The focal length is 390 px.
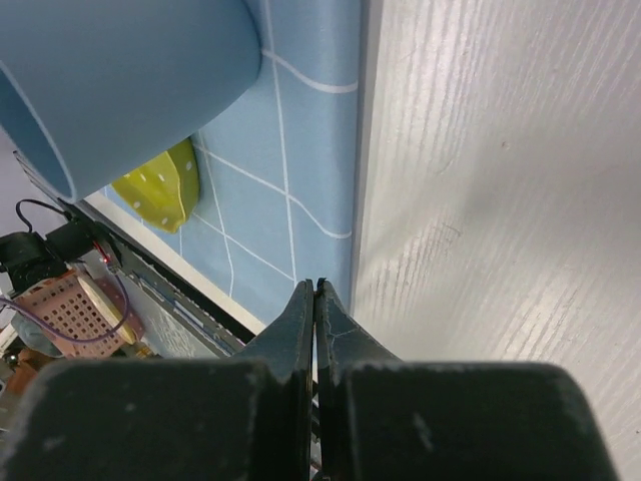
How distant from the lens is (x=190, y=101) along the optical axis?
0.16m

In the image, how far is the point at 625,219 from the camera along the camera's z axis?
125 mm

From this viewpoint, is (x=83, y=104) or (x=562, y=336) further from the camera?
(x=562, y=336)

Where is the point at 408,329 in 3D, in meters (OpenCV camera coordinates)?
(0.054, 0.054, 0.239)

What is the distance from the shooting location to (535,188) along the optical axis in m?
0.14

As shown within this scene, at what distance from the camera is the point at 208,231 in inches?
13.92

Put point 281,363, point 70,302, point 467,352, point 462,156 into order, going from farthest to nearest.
point 70,302, point 467,352, point 462,156, point 281,363

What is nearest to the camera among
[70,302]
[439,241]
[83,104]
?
[83,104]

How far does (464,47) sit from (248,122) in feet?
0.43

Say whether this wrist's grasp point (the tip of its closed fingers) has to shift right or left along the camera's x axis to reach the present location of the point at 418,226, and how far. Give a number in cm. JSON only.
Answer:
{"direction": "right", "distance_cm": 4.9}

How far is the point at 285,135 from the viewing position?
0.21 metres

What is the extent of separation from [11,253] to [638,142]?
756 mm

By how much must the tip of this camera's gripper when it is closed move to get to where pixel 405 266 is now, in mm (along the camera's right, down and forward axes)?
(47, -4, 59)

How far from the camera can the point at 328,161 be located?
19.1 cm

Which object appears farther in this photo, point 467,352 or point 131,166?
point 467,352

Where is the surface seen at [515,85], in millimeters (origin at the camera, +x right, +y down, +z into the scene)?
(63, -50, 125)

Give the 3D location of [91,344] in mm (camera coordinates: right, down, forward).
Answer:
(-648, 290, 1098)

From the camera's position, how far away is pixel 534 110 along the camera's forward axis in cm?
12.5

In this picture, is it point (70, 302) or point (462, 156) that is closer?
point (462, 156)

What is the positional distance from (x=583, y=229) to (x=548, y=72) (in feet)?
0.18

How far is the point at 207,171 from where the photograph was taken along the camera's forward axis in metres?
0.29

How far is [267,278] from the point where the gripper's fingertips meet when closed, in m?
0.18

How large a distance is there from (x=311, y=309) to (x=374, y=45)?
0.10 metres

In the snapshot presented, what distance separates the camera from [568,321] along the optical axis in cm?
16.1

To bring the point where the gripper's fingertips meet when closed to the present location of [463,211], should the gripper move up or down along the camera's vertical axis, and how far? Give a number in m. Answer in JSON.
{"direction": "up", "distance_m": 0.029}

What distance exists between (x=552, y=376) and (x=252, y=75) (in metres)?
0.19

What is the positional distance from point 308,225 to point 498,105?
13.2 cm
